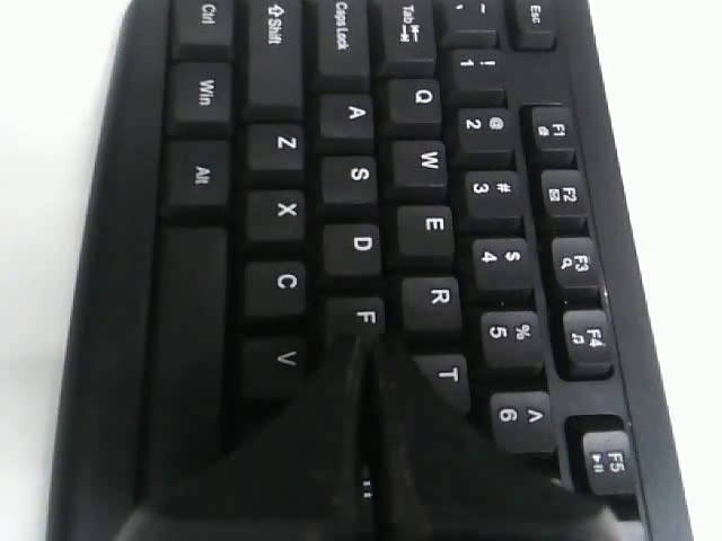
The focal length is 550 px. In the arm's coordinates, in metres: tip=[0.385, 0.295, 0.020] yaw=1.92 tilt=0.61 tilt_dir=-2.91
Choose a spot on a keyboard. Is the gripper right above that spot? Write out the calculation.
Keyboard: pixel (322, 169)
Where the gripper would land: (363, 403)
Gap right in the image ≈ -0.011 m
Gap up in the image ≈ 0.057 m
Image right, in the arm's axes = (cos(yaw), sin(yaw)) = (cos(1.92), sin(1.92)) = (-0.342, 0.940)
Image up, in the arm's axes = (-sin(yaw), cos(yaw)) = (-0.940, -0.342)
Move = gap right * image right + gap up * image up = -0.011 * (-0.342, 0.940) + 0.057 * (-0.940, -0.342) = (-0.050, -0.030) m
Goal = tip + move = (0.385, 0.295) + (-0.050, -0.030) = (0.335, 0.265) m
Distance to move = sqrt((-0.050)^2 + (-0.030)^2) = 0.058 m
Lined up (within 0.02 m)? 0.058 >= 0.02, so no
